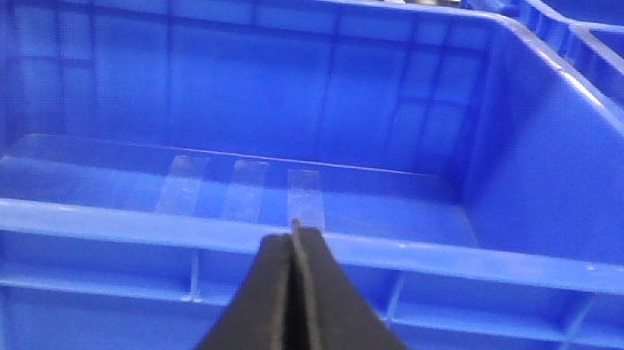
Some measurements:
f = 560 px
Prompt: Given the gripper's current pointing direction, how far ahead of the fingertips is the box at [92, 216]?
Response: 2.6 inches

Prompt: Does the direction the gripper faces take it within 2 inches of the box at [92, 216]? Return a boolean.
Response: false

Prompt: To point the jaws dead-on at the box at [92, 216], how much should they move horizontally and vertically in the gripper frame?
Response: 2.6 inches left / 1.0 inches down

